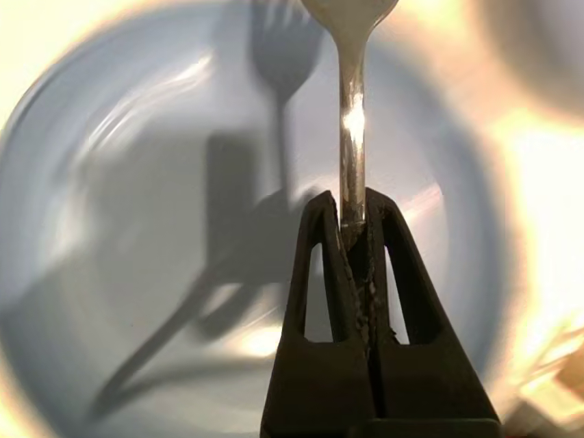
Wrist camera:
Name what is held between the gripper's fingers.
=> A shiny silver utensil.
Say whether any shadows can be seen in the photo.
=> Yes, there are shadows.
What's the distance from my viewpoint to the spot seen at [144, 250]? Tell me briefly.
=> Maybe 19.2 cm.
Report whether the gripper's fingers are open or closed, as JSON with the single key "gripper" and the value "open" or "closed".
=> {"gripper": "closed"}
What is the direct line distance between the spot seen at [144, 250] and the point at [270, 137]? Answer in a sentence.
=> That's roughly 7.2 cm.
